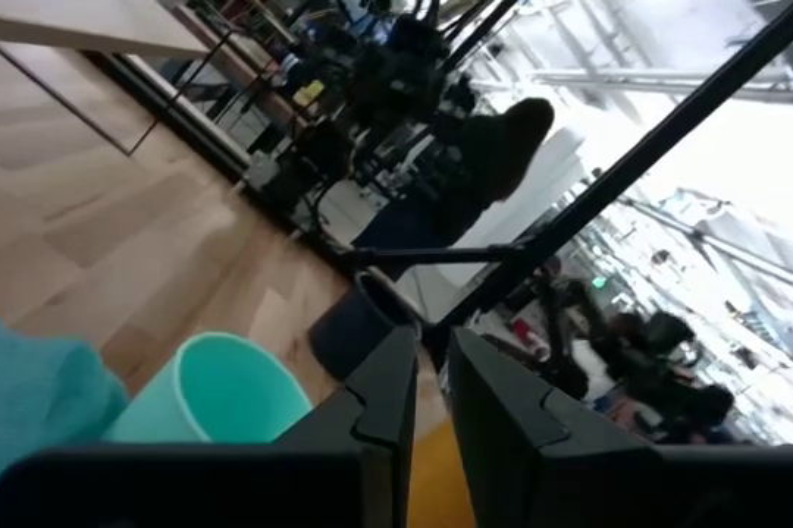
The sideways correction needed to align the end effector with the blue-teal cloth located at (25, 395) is six inches left.
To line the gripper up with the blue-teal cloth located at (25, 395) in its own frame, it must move two inches down.
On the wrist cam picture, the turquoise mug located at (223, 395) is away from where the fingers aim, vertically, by four inches down.
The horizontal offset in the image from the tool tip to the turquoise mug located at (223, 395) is four inches left.
